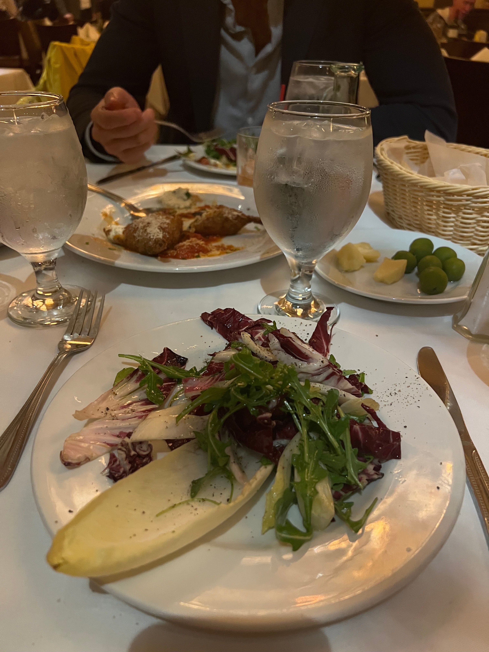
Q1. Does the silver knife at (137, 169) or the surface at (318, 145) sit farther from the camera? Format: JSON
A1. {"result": "silver knife at (137, 169)"}

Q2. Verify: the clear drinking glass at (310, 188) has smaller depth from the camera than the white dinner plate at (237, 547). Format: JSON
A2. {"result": false}

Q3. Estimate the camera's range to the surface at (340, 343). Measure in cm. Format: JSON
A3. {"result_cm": 37.1}

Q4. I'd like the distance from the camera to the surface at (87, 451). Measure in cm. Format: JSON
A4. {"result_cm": 29.8}

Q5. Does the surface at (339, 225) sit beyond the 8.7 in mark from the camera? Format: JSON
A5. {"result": true}

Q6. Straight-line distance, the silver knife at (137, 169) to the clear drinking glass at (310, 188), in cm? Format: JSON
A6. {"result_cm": 39.2}

